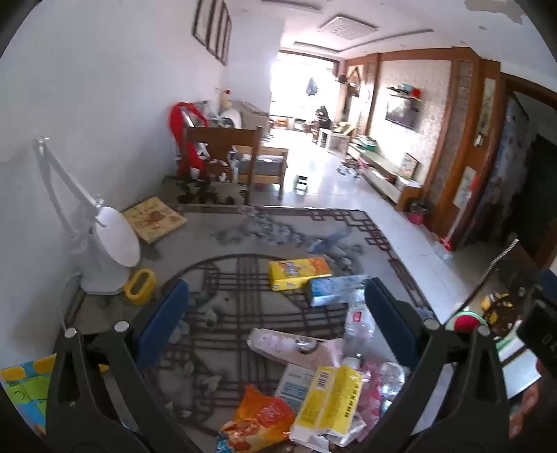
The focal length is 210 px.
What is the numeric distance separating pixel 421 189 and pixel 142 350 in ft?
10.149

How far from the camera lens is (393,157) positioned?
3.057m

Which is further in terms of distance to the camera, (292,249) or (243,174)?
(243,174)

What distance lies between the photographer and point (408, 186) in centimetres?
239.2

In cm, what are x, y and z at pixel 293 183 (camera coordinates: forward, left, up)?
(285.2, -21.8, 47.9)

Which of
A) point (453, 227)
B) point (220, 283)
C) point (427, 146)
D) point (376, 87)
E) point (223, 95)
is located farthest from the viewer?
point (376, 87)

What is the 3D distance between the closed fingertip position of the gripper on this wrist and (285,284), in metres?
0.329

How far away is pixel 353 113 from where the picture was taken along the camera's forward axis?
4.227m

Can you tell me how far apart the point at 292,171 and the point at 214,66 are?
189.8 cm

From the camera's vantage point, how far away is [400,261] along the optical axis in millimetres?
565

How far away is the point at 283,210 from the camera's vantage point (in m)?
0.737

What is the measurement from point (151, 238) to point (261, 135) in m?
0.692

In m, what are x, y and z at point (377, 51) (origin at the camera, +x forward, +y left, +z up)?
(2.767, -1.896, 3.162)

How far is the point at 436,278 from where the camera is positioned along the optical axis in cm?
153.4

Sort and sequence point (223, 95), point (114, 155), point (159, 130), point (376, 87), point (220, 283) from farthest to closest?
point (376, 87) > point (223, 95) > point (159, 130) > point (114, 155) > point (220, 283)

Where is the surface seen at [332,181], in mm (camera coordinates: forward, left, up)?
(3108, -822, 566)

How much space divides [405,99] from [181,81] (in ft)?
10.176

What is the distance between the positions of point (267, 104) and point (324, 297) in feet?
12.139

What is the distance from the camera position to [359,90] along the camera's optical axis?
3.799 metres

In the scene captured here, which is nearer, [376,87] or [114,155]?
[114,155]

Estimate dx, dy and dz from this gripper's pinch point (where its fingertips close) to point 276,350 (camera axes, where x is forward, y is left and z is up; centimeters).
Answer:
(15.9, 0.2, -17.1)

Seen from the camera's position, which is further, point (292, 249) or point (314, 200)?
point (314, 200)

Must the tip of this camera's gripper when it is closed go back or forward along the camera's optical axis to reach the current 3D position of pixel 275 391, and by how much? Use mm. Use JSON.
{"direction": "forward", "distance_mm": 133}

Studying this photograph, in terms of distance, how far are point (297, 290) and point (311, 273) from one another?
50 mm

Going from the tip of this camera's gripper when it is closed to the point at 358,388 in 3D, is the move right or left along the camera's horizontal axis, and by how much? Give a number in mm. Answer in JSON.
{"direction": "right", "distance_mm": 116}

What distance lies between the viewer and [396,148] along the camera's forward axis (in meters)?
2.971

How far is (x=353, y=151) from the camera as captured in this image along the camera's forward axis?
372.9cm
